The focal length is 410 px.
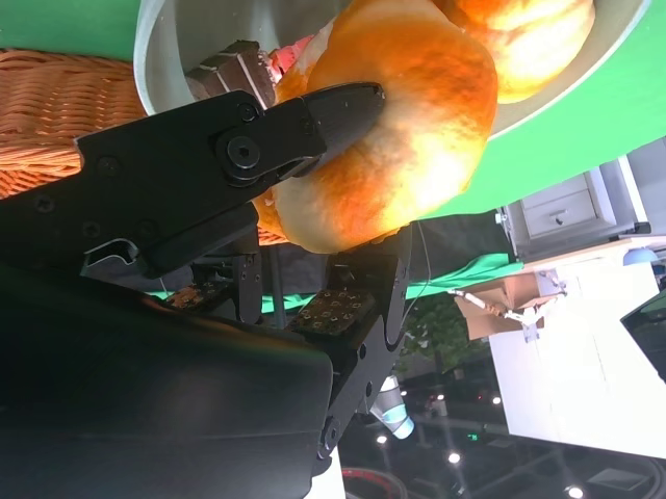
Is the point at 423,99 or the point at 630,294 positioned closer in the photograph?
the point at 423,99

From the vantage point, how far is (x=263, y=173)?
8.1 centimetres

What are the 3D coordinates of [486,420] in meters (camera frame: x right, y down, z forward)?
(2.047, 2.384, 5.551)

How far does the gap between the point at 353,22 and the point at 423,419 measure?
677.8cm

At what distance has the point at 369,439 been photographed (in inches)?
247.07

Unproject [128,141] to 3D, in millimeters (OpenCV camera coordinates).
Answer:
(-36, -18, 69)

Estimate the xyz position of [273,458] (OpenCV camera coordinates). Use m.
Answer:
(-0.012, 0.038, 0.072)

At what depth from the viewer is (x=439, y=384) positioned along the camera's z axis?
19.506 ft

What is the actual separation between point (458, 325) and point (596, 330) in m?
2.699

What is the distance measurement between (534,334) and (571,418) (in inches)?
21.52

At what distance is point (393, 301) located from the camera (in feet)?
0.399

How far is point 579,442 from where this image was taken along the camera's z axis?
241.4 centimetres

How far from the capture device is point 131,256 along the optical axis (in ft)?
0.236

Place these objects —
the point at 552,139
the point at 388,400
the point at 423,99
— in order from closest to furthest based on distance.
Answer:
the point at 423,99, the point at 552,139, the point at 388,400

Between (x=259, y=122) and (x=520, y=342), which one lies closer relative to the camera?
(x=259, y=122)

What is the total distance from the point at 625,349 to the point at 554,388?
1.614ft

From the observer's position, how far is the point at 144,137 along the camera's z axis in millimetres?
71

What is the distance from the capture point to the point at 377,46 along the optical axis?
112mm

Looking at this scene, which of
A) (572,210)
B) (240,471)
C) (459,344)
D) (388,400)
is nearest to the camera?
(240,471)

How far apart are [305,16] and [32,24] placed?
0.144 meters

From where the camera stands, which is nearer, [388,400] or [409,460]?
[388,400]

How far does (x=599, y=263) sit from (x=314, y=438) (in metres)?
2.587

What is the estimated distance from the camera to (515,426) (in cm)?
272.3
